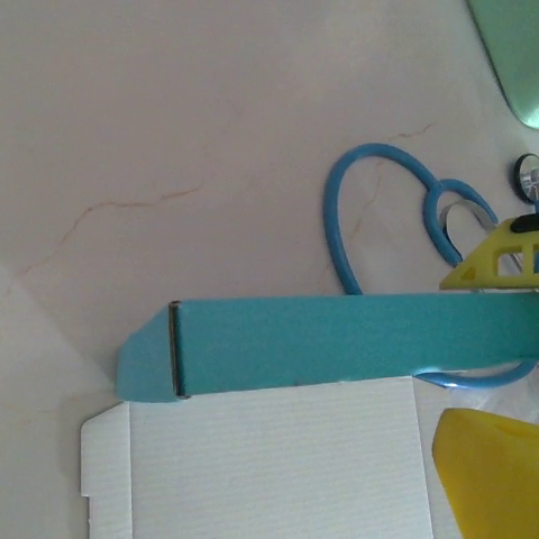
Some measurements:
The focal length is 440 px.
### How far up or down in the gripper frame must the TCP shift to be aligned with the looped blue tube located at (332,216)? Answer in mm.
27 millimeters down.

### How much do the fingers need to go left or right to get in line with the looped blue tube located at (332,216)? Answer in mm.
85 millimeters to the right.

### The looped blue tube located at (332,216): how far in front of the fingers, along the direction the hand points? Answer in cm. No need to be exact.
Approx. 22 centimeters.

